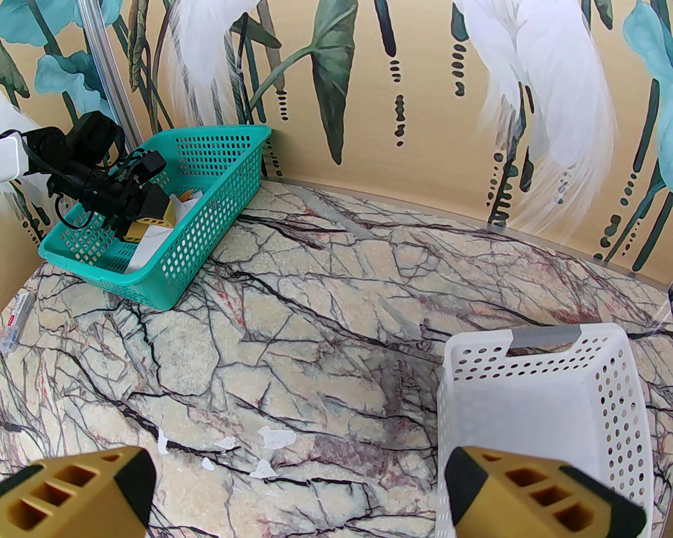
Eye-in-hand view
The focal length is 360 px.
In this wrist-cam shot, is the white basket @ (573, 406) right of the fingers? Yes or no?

yes

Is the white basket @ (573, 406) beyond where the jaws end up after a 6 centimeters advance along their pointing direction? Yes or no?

yes

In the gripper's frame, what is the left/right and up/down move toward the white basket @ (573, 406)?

right by 28.2 centimeters and down by 16.0 centimeters

